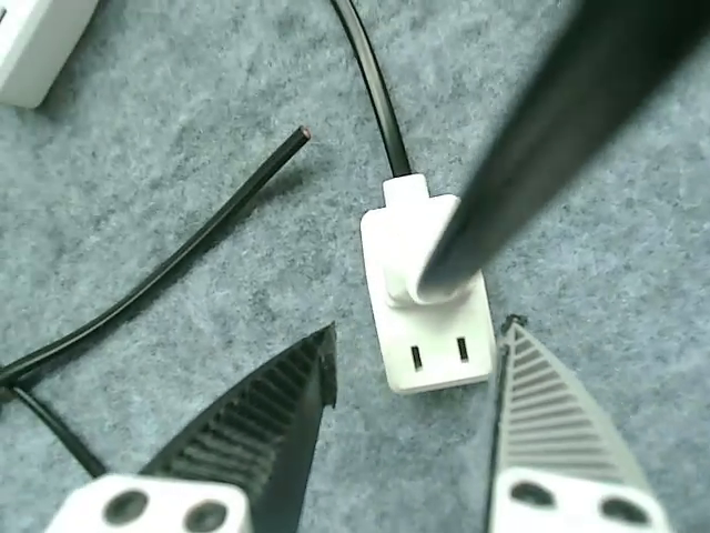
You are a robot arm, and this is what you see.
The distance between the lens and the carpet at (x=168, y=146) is 15 cm.
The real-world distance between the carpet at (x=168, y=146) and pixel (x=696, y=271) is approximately 16 cm.
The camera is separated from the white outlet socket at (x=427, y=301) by 12 cm.
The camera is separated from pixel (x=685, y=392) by 14 cm.
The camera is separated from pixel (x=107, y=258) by 15 cm.
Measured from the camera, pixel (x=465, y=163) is 14 cm away.
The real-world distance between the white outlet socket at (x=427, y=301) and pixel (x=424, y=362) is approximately 2 cm.
